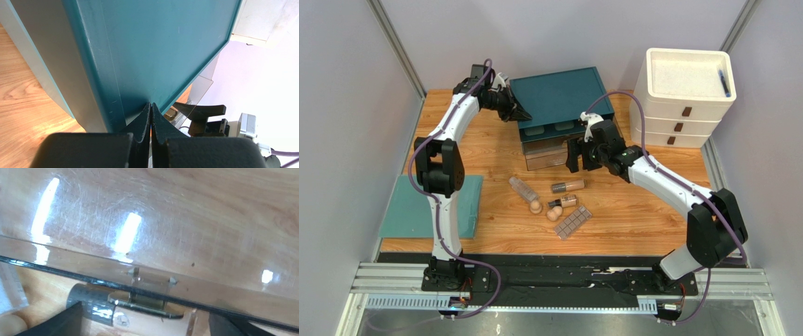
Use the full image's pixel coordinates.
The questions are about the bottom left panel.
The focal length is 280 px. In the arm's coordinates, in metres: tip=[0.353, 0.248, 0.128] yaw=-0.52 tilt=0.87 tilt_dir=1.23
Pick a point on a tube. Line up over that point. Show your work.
Tube: at (146, 319)
Going straight down, the gripper lands at: (172, 291)
Gap right in the image ≈ -0.018 m
Gap up in the image ≈ -0.022 m
Image right, in the arm's axes = (cos(yaw), sin(yaw)) = (cos(-0.52), sin(-0.52)) = (0.868, -0.497)
Image up, in the arm's axes = (-sin(yaw), cos(yaw)) = (0.497, 0.868)
Move = gap right * image right + gap up * image up = -0.018 * (0.868, -0.497) + (-0.022) * (0.497, 0.868) = (-0.027, -0.010) m
New position = tip + move = (0.353, 0.248) + (-0.027, -0.010) = (0.326, 0.238) m
Distance to move = sqrt((-0.027)^2 + (-0.010)^2) = 0.029 m
Lined up before the move (within 0.02 m)? 0.029 >= 0.02, so no
